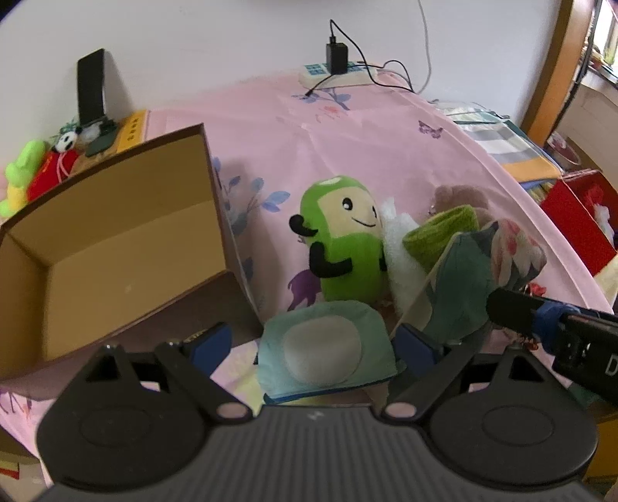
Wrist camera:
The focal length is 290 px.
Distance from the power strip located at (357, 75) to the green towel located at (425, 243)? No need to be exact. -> They're about 448 millimeters apart.
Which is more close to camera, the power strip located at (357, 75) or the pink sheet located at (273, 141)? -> It's the pink sheet.
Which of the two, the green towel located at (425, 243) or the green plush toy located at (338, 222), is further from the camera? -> Probably the green plush toy.
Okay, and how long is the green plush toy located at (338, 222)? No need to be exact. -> It measures roughly 115 millimeters.
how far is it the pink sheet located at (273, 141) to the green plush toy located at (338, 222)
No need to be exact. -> approx 198 millimeters
